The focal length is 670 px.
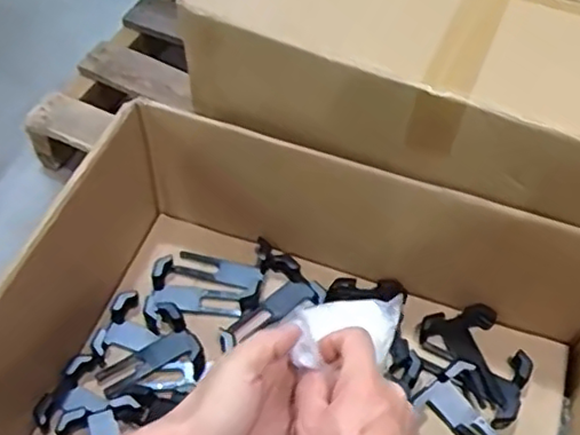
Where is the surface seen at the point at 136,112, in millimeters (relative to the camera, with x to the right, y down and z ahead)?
(-172, -117, 742)

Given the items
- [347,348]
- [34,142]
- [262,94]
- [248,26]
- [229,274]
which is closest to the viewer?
[347,348]

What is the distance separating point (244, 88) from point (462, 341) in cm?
39.7

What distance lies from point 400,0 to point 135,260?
0.450 metres

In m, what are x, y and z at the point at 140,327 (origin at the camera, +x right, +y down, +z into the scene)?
(-0.178, 0.131, 0.790)

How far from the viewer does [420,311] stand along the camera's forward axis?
2.672 feet

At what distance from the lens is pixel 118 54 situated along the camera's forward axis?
1.141 meters

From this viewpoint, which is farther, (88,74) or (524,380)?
(88,74)

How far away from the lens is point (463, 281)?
0.837 meters

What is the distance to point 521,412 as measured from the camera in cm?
74.6

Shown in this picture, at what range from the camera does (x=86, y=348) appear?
29.66 inches

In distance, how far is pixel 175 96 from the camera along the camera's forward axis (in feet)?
3.685

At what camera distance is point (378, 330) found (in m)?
0.525

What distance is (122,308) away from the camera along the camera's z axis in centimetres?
78.5

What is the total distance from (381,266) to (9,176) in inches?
25.59

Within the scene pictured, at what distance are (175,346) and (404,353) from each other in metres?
0.263

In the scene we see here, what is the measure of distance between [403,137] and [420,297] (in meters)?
0.266

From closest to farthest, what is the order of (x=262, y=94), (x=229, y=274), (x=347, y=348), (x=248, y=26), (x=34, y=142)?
(x=347, y=348), (x=248, y=26), (x=262, y=94), (x=229, y=274), (x=34, y=142)

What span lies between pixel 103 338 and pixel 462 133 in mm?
457

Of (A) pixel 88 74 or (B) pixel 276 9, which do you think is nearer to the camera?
(B) pixel 276 9

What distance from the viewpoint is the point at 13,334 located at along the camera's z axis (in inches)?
23.24

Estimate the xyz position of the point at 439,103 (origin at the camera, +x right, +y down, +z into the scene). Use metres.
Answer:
(0.134, -0.102, 0.606)

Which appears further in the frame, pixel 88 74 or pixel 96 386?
pixel 88 74
